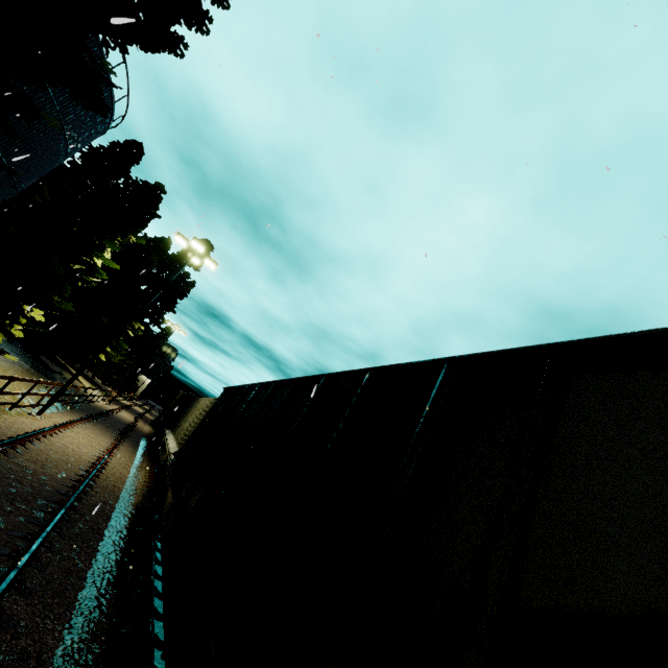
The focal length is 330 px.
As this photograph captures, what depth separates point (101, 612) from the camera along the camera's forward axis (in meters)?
5.08

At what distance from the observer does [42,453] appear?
9.67 m

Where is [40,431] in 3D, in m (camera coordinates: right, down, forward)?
(-9.37, 3.11, 10.66)

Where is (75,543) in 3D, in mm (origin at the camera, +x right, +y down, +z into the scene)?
(-4937, 3999, 6383)

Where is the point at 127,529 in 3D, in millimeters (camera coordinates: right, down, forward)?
(-5159, 4898, 8359)

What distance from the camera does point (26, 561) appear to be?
15.4 feet

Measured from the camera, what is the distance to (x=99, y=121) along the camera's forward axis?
700 inches

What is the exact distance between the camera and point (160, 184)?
50.2ft

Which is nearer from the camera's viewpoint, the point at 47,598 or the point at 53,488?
the point at 47,598

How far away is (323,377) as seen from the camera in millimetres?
4859

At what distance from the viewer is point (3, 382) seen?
13430 mm

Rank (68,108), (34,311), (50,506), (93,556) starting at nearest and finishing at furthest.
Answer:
(93,556) < (50,506) < (34,311) < (68,108)

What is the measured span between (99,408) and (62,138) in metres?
19.2

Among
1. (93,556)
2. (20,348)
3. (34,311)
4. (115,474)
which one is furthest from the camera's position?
(20,348)

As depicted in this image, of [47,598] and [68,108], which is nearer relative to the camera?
[47,598]

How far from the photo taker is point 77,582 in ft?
17.9

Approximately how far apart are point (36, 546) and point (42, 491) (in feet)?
10.3

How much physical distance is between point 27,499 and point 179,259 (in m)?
31.8

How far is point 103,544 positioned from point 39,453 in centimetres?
438

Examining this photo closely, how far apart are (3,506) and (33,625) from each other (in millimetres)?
3001

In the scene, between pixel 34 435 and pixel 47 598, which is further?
pixel 34 435

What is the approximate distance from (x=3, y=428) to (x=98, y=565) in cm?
656

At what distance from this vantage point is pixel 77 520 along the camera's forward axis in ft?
23.6
